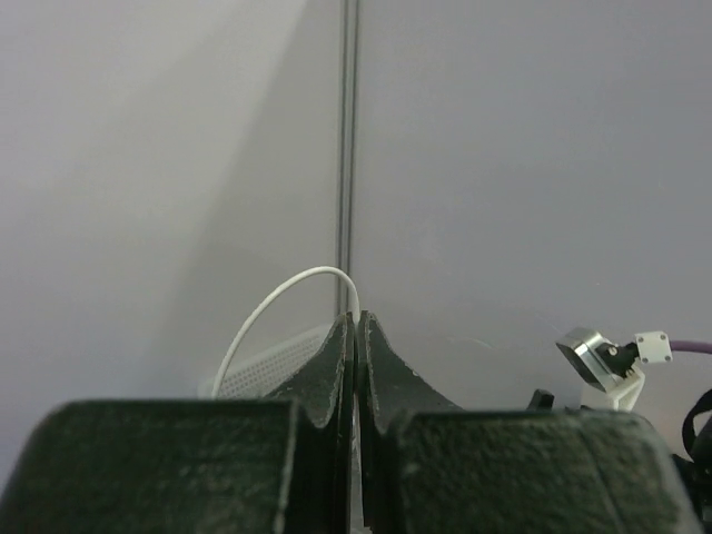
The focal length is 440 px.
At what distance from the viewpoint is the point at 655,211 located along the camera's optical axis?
61.6 centimetres

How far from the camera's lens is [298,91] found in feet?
2.62

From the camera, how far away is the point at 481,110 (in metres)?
0.73

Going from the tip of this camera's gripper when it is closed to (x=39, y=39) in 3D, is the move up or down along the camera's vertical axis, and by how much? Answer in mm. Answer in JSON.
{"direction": "up", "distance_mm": 282}

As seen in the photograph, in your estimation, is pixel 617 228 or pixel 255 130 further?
pixel 255 130

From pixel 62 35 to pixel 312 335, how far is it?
0.69m

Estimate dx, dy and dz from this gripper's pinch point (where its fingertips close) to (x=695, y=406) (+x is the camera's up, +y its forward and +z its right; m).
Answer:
(-0.080, 0.158, 0.239)

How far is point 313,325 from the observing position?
3.432 feet

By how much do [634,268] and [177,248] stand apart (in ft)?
2.36

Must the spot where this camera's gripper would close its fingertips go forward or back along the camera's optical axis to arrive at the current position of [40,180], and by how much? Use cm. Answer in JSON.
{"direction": "forward", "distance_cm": 38.9}

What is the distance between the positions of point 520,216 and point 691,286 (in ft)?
0.87

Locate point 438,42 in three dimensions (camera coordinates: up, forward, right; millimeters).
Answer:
(385, 738, 130)

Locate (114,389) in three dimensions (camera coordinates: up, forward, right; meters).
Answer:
(-0.197, 0.701, -0.403)

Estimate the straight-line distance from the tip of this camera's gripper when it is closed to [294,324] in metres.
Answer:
0.86

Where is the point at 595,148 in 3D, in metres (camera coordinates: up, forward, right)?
(0.178, 0.640, 0.346)

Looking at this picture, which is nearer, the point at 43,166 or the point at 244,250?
the point at 43,166

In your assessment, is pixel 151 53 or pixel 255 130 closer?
pixel 151 53

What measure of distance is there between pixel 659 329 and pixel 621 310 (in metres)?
0.06

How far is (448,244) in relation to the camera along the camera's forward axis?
85.0cm

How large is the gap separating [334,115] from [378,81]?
112mm

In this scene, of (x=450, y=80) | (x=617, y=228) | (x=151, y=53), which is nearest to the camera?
(x=151, y=53)

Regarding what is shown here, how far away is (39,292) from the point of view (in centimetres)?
57.3

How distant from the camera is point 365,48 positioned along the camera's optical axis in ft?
2.73

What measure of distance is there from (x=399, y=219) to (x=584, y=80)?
1.349ft

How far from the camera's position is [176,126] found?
0.65 meters

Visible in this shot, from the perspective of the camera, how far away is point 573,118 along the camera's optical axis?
0.65 meters

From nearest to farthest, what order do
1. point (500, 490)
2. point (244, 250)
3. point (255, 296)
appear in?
point (500, 490)
point (244, 250)
point (255, 296)
